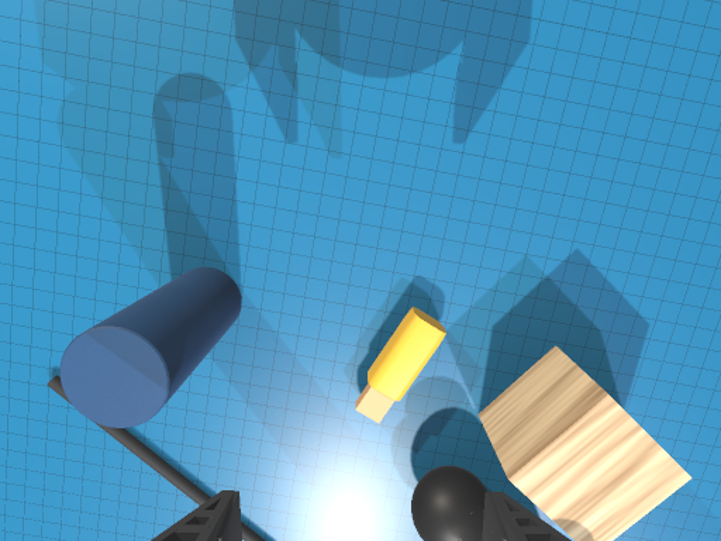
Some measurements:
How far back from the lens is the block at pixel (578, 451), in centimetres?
19 cm.
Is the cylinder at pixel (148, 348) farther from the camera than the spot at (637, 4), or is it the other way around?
The spot at (637, 4).
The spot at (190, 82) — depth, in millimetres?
213 mm.
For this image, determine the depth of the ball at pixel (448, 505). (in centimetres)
22 cm.
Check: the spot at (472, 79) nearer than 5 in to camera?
No.
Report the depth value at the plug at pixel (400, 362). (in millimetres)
221 mm.
